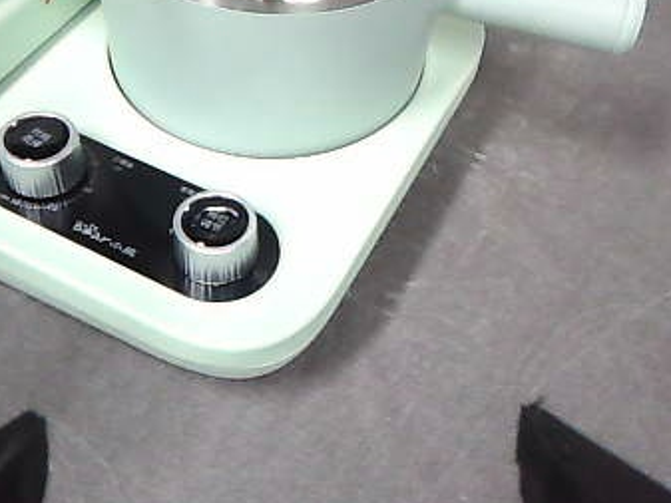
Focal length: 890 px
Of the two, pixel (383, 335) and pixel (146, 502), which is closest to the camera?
pixel (146, 502)
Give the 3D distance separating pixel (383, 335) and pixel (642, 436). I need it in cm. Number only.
11.5
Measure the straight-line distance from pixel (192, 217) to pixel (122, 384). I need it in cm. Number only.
8.6
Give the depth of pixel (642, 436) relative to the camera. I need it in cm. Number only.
39.0
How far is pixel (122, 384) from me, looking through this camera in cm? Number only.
38.1
